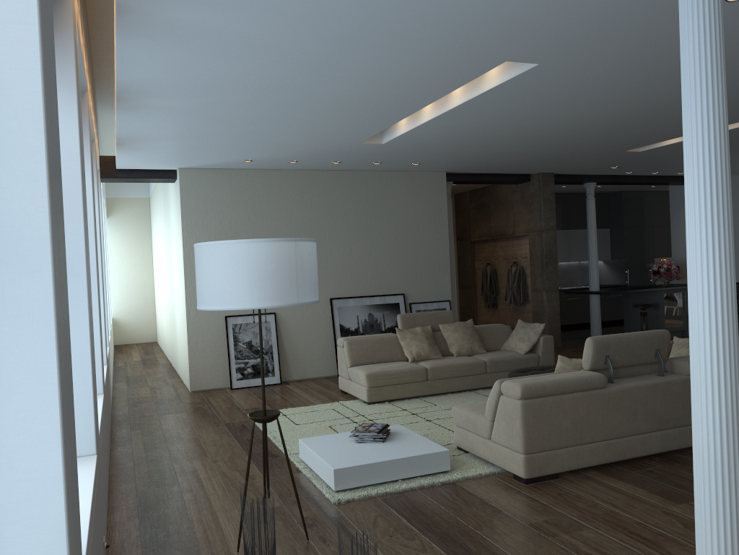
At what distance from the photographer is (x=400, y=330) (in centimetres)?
792

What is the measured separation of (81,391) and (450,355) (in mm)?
5523

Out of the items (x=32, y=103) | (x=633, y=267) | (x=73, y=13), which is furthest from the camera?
(x=633, y=267)

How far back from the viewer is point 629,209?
46.8 ft

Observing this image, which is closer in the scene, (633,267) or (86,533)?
(86,533)

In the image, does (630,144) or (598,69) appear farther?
(630,144)

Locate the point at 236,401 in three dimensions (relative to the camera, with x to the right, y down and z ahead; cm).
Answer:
(-162, 151, 781)

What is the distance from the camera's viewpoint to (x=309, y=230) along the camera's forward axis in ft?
30.1

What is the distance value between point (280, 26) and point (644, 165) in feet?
27.1

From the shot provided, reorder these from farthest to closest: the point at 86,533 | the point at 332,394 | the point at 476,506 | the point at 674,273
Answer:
1. the point at 674,273
2. the point at 332,394
3. the point at 476,506
4. the point at 86,533

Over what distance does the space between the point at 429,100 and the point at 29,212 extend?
15.1 ft

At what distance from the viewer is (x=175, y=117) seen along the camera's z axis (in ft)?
19.1

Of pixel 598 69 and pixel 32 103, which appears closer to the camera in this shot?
pixel 32 103

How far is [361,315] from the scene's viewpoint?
9.40m

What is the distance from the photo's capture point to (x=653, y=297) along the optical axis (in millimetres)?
11785

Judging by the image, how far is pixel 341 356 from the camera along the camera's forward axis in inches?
310

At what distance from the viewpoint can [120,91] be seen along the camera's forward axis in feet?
16.2

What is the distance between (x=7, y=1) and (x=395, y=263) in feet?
27.3

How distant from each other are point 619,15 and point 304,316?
6203 mm

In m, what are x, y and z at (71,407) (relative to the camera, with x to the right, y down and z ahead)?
(-0.83, 0.36, 1.78)

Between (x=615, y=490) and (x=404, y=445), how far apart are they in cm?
151

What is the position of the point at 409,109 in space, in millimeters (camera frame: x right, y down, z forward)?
(372, -1557, 5940)

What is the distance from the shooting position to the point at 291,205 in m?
9.09
